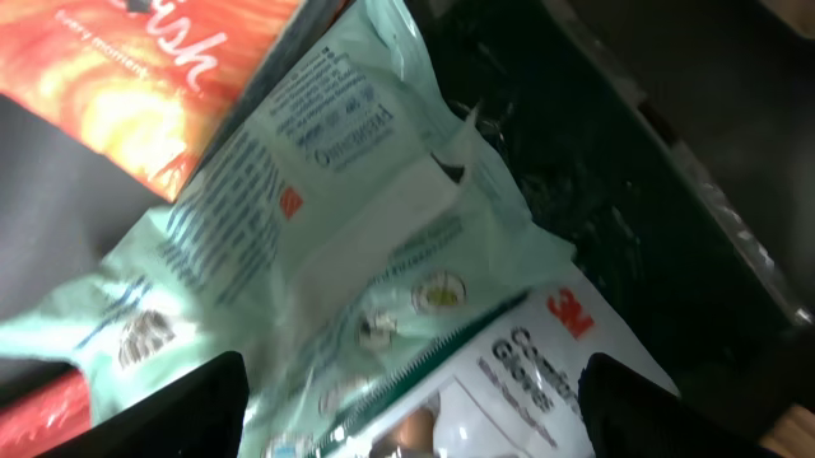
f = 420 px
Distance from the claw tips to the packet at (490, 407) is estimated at 4 centimetres.
